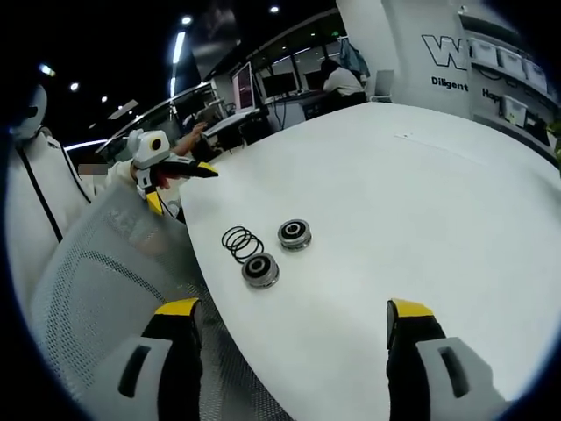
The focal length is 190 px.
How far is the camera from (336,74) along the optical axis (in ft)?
5.322

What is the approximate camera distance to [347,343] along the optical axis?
130 mm

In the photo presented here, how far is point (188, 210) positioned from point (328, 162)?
34.9 centimetres

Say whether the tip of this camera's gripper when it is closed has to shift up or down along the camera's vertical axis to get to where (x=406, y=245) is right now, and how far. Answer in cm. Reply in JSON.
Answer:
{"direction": "up", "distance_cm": 2.7}

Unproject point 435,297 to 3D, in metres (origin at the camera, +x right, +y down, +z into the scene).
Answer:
(0.146, 0.081, 0.128)

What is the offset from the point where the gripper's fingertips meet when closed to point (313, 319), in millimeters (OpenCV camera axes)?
(21, 38, 33)

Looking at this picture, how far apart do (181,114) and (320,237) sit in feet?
13.819

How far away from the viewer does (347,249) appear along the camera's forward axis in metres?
0.210

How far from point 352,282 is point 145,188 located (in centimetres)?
35.2

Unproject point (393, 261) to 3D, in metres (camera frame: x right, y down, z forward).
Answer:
(0.116, 0.050, 0.178)

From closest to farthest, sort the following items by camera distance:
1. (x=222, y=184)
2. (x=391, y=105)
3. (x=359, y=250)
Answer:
(x=359, y=250) < (x=222, y=184) < (x=391, y=105)

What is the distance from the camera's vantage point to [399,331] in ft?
0.210

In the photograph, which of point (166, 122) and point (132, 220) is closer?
point (132, 220)

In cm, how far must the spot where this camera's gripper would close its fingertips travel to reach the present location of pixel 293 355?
6.5

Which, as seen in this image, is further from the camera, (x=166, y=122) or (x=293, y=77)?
(x=166, y=122)

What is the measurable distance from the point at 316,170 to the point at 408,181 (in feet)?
0.616

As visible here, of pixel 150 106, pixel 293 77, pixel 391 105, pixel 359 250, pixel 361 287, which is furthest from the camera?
pixel 150 106

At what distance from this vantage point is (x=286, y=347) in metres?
0.142

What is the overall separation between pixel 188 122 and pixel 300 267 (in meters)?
4.000

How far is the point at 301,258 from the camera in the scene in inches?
8.66

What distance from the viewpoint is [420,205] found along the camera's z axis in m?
0.225

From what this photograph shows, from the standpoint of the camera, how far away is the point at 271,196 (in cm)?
34.5

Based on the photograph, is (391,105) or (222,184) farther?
(391,105)

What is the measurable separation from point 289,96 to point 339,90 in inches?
33.34

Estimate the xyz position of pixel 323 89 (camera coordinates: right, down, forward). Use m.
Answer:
(0.443, -1.544, 1.872)

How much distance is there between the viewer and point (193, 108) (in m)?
3.126

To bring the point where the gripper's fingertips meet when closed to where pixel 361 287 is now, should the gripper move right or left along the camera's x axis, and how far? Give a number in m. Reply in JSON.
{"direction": "right", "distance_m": 0.071}
